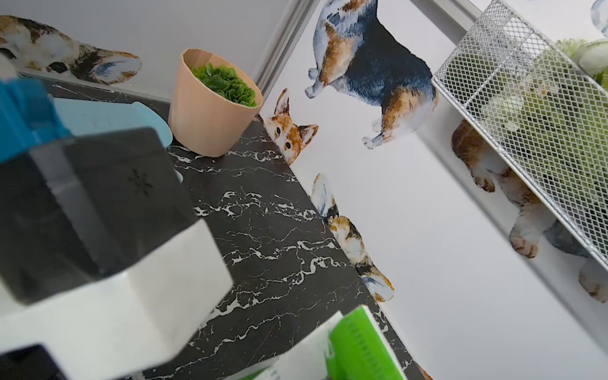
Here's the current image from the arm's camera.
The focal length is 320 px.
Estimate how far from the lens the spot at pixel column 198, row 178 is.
20.5 inches
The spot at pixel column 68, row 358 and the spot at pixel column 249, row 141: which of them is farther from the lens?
the spot at pixel column 249, row 141
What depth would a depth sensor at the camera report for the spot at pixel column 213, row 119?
20.4 inches
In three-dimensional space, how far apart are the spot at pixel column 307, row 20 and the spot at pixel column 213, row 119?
13.6 inches
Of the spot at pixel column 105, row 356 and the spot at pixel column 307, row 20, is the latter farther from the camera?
yes
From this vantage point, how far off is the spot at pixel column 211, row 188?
20.6 inches
